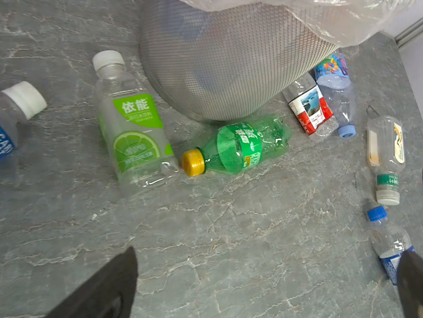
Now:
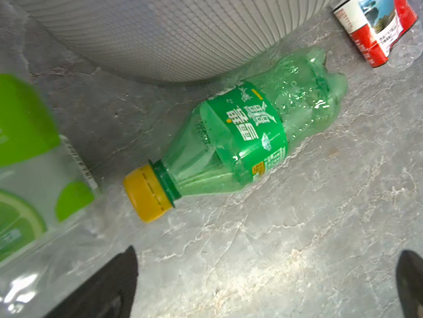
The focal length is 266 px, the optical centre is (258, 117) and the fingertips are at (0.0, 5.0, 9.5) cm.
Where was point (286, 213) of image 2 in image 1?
[256, 205]
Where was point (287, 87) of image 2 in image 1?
[263, 125]
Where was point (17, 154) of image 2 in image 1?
[154, 124]
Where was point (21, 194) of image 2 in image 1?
[154, 139]
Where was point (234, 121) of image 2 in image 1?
[239, 133]
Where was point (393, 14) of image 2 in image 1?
[318, 109]
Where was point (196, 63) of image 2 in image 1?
[220, 110]
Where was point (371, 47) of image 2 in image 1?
[307, 123]
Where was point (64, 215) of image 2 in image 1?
[167, 153]
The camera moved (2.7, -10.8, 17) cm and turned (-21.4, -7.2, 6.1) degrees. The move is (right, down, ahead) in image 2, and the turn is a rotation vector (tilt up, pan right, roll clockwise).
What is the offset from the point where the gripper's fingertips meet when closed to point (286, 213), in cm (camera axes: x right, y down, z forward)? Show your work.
Same point in image 1: (256, 205)
Lens distortion: small
Without the rotation = (256, 205) rotated by (21.4, 7.2, -6.1) degrees = (293, 101)
Parallax in y = 101 − 213 = -112 px
Pixels from centre = 101 − 117 = -16 px
Depth = (focal length × move down − pixels from centre × move ahead) / parallax = (266 × (-10.8) − (-16) × 17) / (-112) = (-2872.8 − (-272)) / (-112) = -2600.8 / (-112) = 23.2 cm
Right of the camera ≈ 2.5 cm
Down from the camera ≈ 7.8 cm
From the fingertips = (right, down, depth) − fingertips = (2.5, 7.8, 23.2) − (0.0, 5.0, 9.5) = (2.5, 2.8, 13.7) cm
Between the fingers? no
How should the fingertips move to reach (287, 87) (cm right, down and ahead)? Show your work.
Same point in image 1: (263, 125)
Lens distortion: small
Without the rotation = (263, 125) rotated by (21.4, 7.2, -6.1) degrees = (294, 19)
Parallax in y = 19 − 87 = -68 px
Pixels from centre = 19 − 117 = -98 px
Depth = (focal length × move down − pixels from centre × move ahead) / parallax = (266 × (-10.8) − (-98) × 17) / (-68) = (-2872.8 − (-1666)) / (-68) = -1206.8 / (-68) = 17.7 cm
Right of the camera = (x − centre x) × depth / focal length = (287 − 258) × 17.7 / 266 = 1.9 cm
Down from the camera = (y − centre y) × depth / focal length = (87 − 117) × 17.7 / 266 = -2.0 cm
From the fingertips = (right, down, depth) − fingertips = (1.9, -2.0, 17.7) − (0.0, 5.0, 9.5) = (1.9, -7.0, 8.2) cm
Between the fingers? no
